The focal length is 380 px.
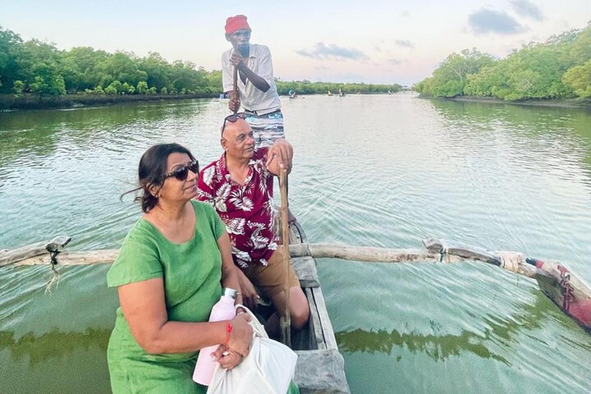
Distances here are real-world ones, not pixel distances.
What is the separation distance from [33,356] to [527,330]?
4.63 meters

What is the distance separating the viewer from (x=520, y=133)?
1764cm

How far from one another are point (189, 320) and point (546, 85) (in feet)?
169

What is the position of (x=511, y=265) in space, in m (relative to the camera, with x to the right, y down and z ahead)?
(2.07, 0.66, 3.65)

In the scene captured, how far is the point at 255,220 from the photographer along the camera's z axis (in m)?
2.94

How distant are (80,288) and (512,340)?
15.3ft

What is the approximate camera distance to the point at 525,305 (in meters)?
4.10

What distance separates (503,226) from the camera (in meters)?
6.30

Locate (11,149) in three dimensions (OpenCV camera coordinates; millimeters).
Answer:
(-9555, -1580, 12805)

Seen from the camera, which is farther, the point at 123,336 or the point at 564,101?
the point at 564,101

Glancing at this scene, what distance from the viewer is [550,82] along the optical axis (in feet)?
140

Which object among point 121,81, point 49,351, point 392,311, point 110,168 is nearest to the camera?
point 49,351

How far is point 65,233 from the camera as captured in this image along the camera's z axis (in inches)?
228

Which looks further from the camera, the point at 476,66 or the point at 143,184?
the point at 476,66

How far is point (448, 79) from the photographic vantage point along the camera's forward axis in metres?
76.4

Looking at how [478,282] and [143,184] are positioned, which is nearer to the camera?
[143,184]

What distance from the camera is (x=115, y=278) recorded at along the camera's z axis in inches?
62.1

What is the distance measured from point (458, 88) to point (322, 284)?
74230mm

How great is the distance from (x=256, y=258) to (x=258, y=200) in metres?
0.48

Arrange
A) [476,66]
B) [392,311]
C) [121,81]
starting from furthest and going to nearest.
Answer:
[476,66], [121,81], [392,311]

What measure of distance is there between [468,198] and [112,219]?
6.70 m

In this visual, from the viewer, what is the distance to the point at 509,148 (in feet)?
45.2

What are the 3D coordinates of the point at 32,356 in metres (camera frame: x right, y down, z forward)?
(-2.33, 1.41, 3.37)
